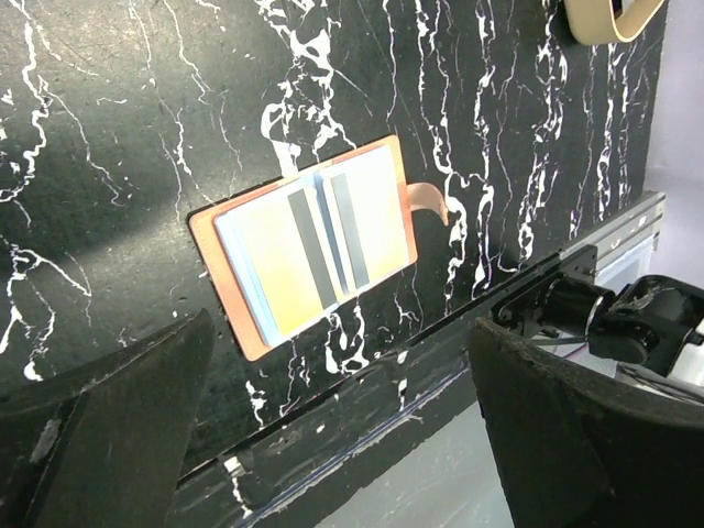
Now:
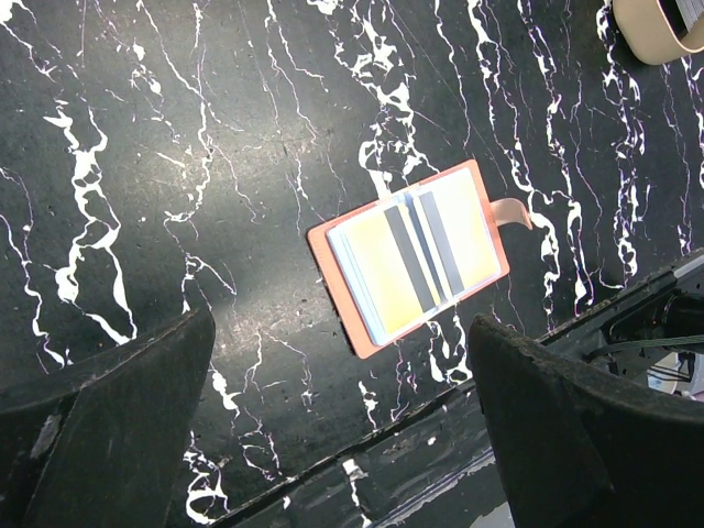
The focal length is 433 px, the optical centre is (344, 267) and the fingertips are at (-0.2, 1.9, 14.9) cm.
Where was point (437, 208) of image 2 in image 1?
[349, 193]
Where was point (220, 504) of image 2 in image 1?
out of view
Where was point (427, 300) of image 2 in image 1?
[328, 294]
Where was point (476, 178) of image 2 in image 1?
[396, 158]
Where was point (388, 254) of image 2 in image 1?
[289, 246]
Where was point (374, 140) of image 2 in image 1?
[282, 102]
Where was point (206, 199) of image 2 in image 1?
[40, 171]
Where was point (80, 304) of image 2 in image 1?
out of view
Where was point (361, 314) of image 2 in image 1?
[252, 312]
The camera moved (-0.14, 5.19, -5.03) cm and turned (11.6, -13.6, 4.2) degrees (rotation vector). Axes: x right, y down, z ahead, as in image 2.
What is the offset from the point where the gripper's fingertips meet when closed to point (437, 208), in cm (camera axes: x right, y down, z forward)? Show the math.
Match in image 1: (349, 193)
Lens distortion: small
With the camera's turn undone = (349, 193) rotated by (-11.6, 13.6, -4.2) degrees = (451, 277)
Disparity in y = 277 - 208 = 69 px
Pixels from centre = 277 - 267 = 10 px
Depth = (focal length * move down - pixels from centre * move ahead) / disparity = (433 * 5.19 - 10 * (-5.03)) / 69 = (2247.27 - (-50.3)) / 69 = 2297.57 / 69 = 33.3 cm
Right of the camera = (x - centre x) * depth / focal length = (437 - 344) * 33.3 / 433 = 7.2 cm
Down from the camera = (y - centre y) * depth / focal length = (208 - 267) * 33.3 / 433 = -4.5 cm
Offset = (right, down, depth) - fingertips = (7.2, -4.5, 33.3) - (-0.2, 1.9, 14.9) = (7.4, -6.4, 18.4) cm
Between the fingers? no
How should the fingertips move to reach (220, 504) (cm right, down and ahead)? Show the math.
Match in image 1: out of view, so can't triangulate
Depth by eye: about 29.4 cm
Right of the camera: about -8.5 cm
Down from the camera: about 16.3 cm
Offset = (right, down, depth) - fingertips = (-8.5, 16.3, 29.4) - (-0.2, 1.9, 14.9) = (-8.3, 14.4, 14.5) cm
Between the fingers? no
